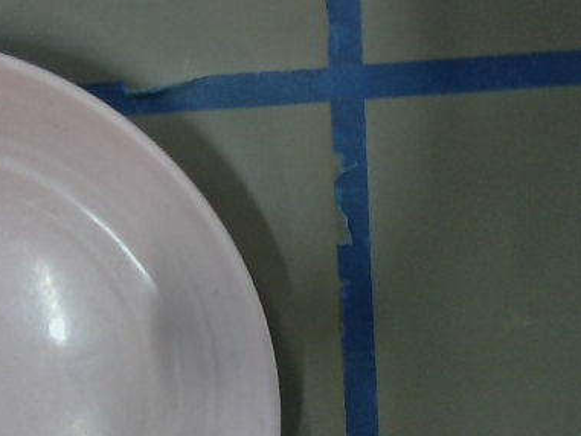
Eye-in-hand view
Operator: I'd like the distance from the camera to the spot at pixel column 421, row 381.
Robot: About 0.217 meters from the camera.
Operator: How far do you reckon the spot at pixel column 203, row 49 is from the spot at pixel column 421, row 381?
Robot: Approximately 0.119 meters.
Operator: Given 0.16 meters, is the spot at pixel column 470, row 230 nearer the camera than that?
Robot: no
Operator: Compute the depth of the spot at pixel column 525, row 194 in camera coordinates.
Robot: Close to 0.211 meters.
